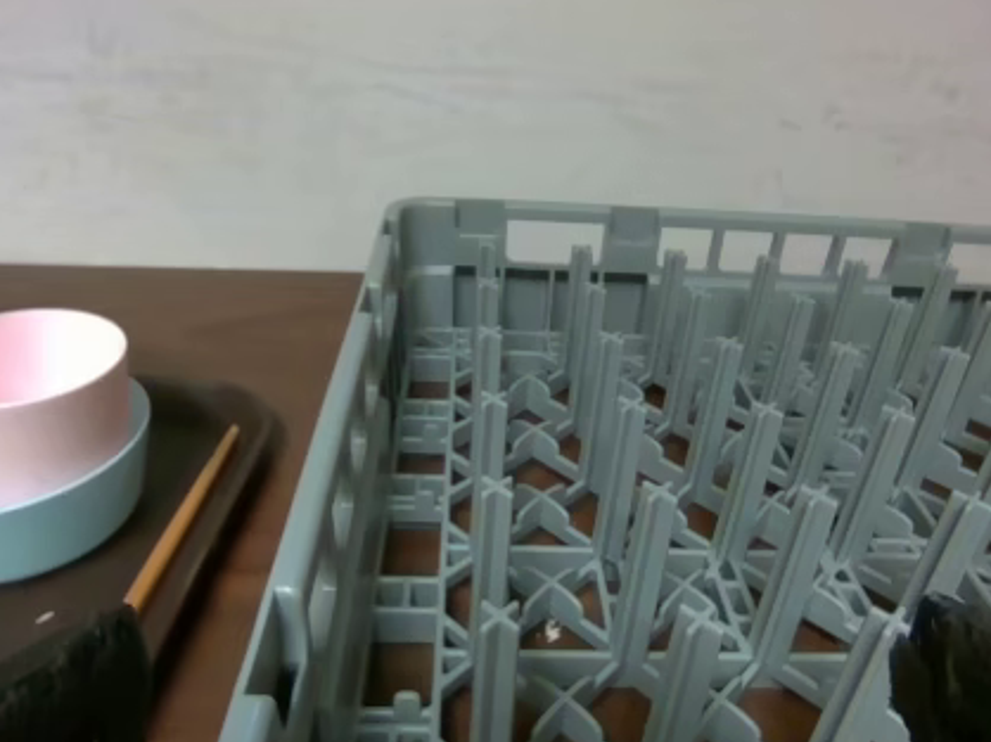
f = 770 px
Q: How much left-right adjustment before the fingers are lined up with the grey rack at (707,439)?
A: Measured left/right from the fingertips, the grey rack at (707,439) sits 9.1 cm to the right.
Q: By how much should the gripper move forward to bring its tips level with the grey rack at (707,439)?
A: Counting only the direction the gripper points, the grey rack at (707,439) is ahead of the jaw tips by 24.5 cm.
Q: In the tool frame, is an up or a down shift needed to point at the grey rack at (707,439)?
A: In the gripper frame, the vertical direction toward the grey rack at (707,439) is down.
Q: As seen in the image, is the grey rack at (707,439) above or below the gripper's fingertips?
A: The grey rack at (707,439) appears above the gripper's fingertips in the image.
